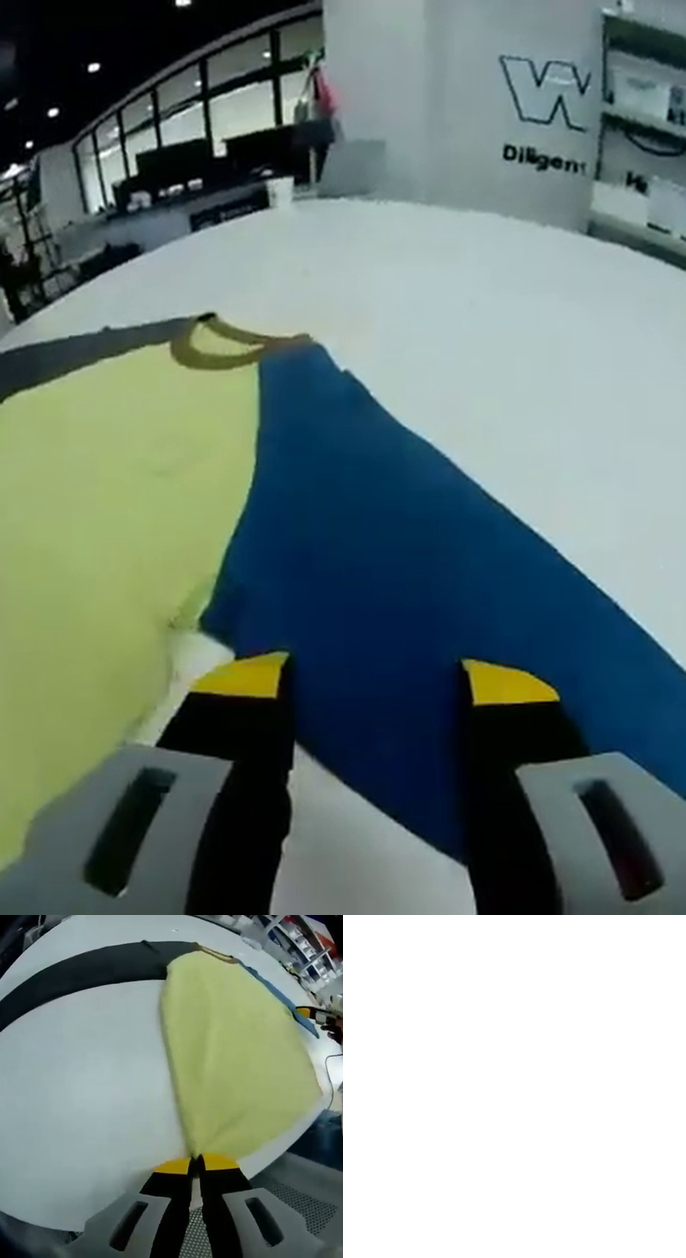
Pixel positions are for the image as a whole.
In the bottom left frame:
what is distance of the blue sleeve at (275, 990) to the camera
Report lengths in centimeters.
31.0
Let me know the depth of the white table at (66, 1100). Report lengths in centimeters.
10.7
Which of the two, pixel (120, 1075) or pixel (178, 1162), is further from the camera?
pixel (120, 1075)
Judging from the image, how far is pixel (238, 1127) from pixel (137, 1079) (centimeters)?
11.2
Based on this photo, what's the distance between the white table at (66, 1100) and pixel (178, 1162) (centimeters)?
10.3
Estimate how far from the lens pixel (137, 1079) is. Report lengths in centimeters.
13.0
Work out how far pixel (101, 1109) is from the camera's viewpoint. Report lengths in centimeters.
11.4
Pixel (117, 1121) or pixel (238, 1127): which one is nearer the camera?
pixel (117, 1121)
